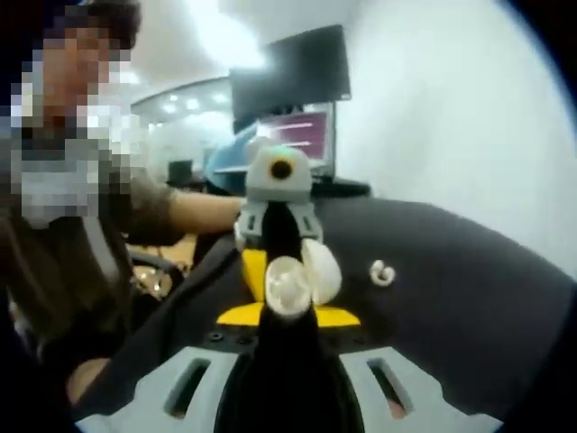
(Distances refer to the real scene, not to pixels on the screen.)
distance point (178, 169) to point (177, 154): 90.8 cm
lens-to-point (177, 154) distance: 265.3 cm
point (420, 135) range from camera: 67.2 cm
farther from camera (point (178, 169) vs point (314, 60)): Point (178, 169)
